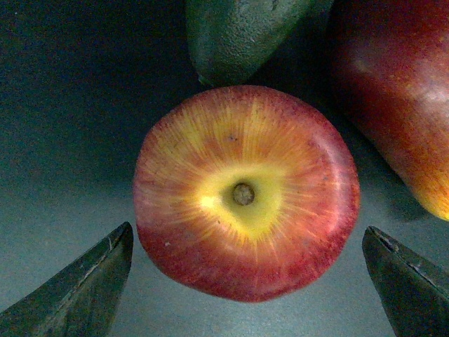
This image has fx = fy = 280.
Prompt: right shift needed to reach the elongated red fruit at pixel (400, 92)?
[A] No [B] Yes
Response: [B]

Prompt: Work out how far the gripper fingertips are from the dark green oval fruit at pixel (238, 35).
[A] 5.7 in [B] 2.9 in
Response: [B]

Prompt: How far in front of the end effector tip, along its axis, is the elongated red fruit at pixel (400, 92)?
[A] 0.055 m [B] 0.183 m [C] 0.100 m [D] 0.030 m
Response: [D]

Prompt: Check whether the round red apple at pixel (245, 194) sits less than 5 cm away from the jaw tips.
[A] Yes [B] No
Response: [A]

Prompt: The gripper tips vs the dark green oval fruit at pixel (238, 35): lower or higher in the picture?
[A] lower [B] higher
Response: [A]

